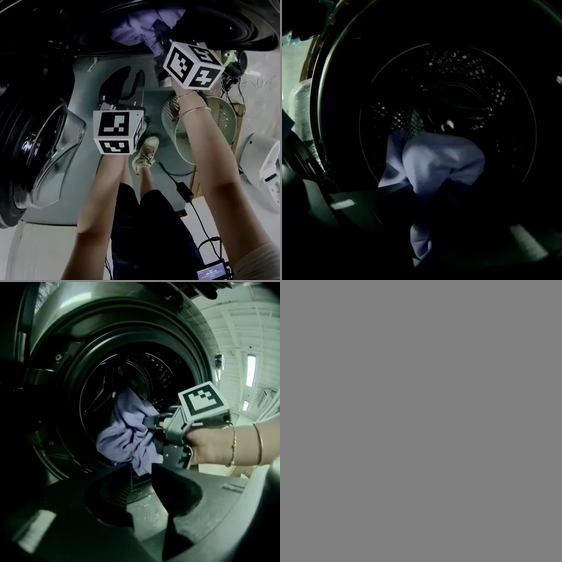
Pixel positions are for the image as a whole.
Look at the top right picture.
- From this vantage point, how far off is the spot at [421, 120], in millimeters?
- 470 mm.
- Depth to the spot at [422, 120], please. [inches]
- 18.2 in.
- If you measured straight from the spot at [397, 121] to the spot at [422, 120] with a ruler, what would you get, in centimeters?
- 13.9 cm.
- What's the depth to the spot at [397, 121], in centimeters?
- 43.5 cm.
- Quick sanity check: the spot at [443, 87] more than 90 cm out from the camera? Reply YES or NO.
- NO.
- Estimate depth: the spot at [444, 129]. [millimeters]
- 450 mm.
